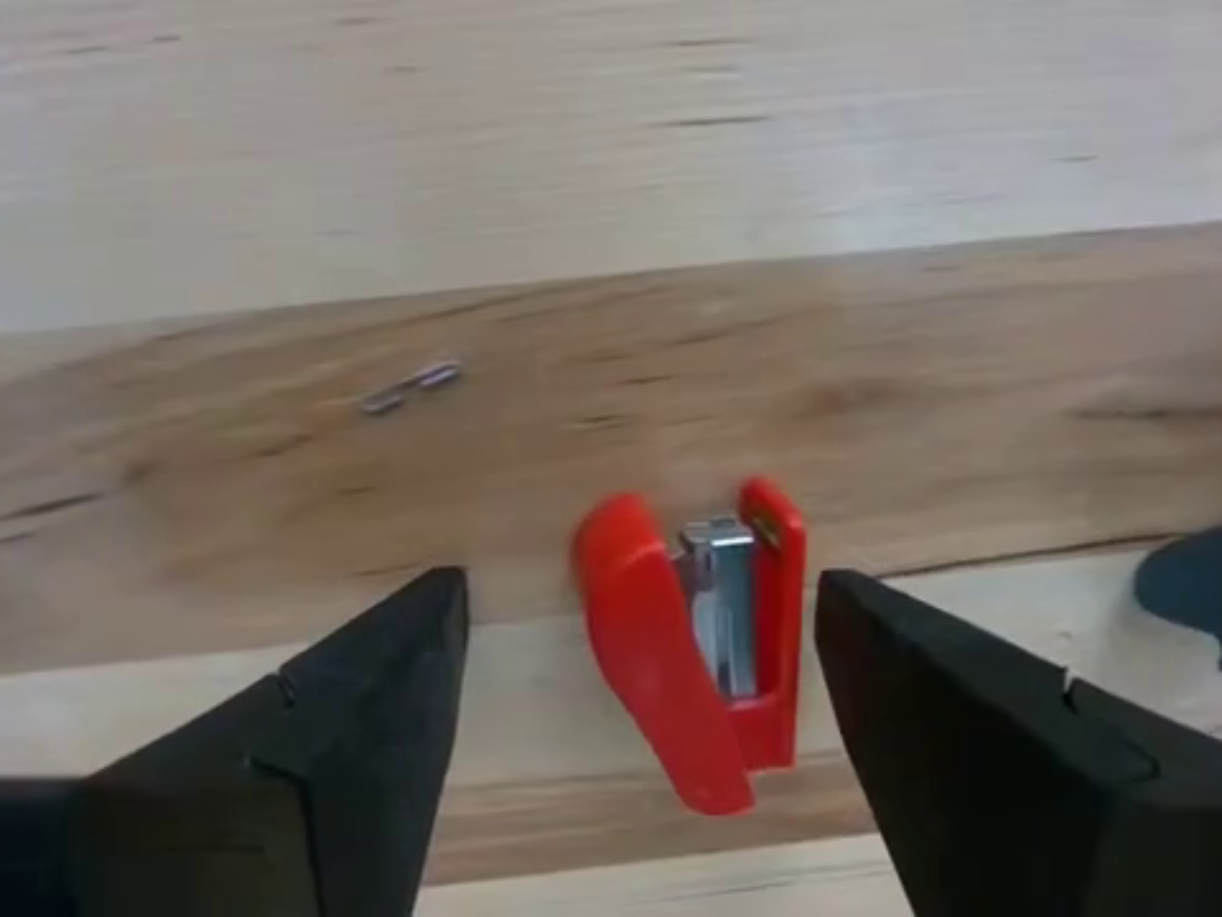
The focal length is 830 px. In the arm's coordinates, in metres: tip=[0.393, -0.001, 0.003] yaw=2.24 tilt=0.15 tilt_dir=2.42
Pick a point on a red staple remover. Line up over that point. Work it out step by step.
Red staple remover: pixel (698, 635)
Going straight down, the gripper lands at: (639, 609)
Gap right in the picture ≈ 0.004 m
Gap up in the picture ≈ 0.005 m (measured in the arm's xy plane; from this camera angle, the point appears below the landing spot)
Picture right, in the arm's axes = (cos(yaw), sin(yaw)) = (cos(2.24), sin(2.24)) = (-0.620, 0.784)
Picture up, in the arm's axes = (-sin(yaw), cos(yaw)) = (-0.784, -0.620)
Move = gap right × picture right + gap up × picture up = 0.004 × (-0.620, 0.784) + 0.005 × (-0.784, -0.620) = (-0.006, 0.000) m
New position = tip + move = (0.393, -0.001) + (-0.006, 0.000) = (0.387, -0.001) m
Distance to move = √((-0.006)² + 0.000²) = 0.006 m
Already lined up (within 0.02 m)? 0.006 < 0.02, so yes
